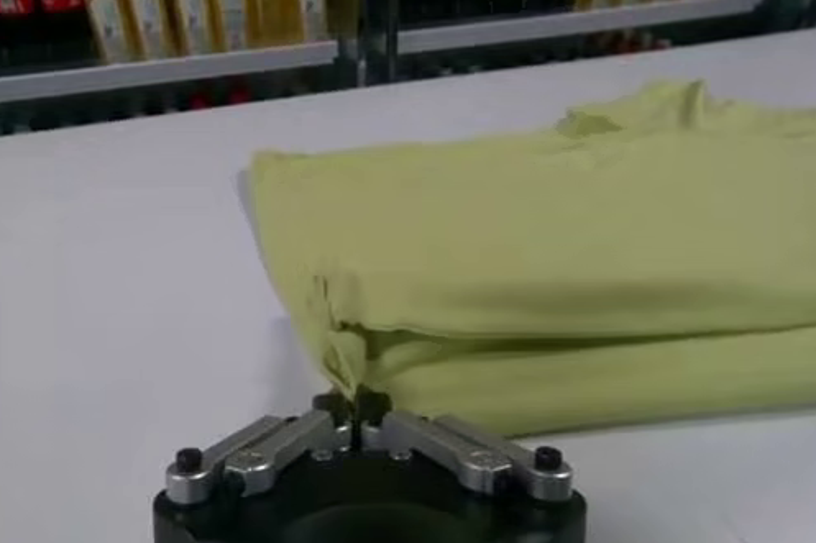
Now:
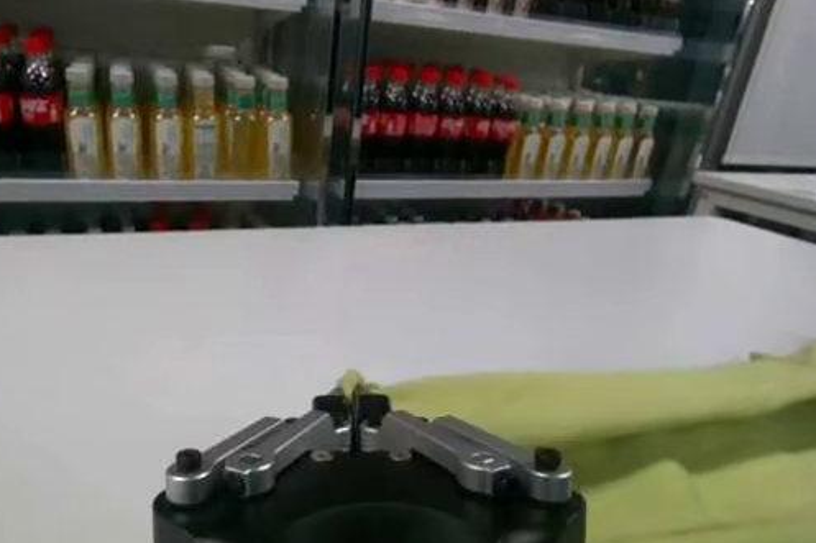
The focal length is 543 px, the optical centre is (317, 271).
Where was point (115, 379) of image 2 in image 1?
[121, 270]
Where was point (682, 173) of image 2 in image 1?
out of view
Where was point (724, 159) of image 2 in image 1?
out of view
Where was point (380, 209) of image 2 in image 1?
[429, 61]
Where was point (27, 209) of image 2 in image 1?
[71, 101]
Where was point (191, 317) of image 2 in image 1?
[198, 202]
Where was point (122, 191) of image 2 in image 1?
[154, 72]
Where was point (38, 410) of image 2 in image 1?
[49, 304]
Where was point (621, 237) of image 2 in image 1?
[698, 69]
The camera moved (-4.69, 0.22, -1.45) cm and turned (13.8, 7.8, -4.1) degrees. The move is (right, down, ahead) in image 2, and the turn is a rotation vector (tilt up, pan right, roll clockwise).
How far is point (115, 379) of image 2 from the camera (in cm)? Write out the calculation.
In image 1: (121, 270)
Lens distortion: small
Corrected for the turn = (121, 270) rotated by (-13.8, -7.8, 4.1) degrees = (21, 389)
Parallax in x = 21 - 115 = -94 px
Pixels from centre = 21 - 317 = -296 px
Depth = (focal length × move right - pixels from centre × move ahead) / parallax = (543 × (-4.69) - (-296) × (-1.45)) / (-94) = (-2546.67 - 429.2) / (-94) = -2975.87 / (-94) = 31.7 cm
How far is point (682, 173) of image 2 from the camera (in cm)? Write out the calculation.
In image 1: out of view, so can't triangulate
Estimated depth ≈ 134.8 cm
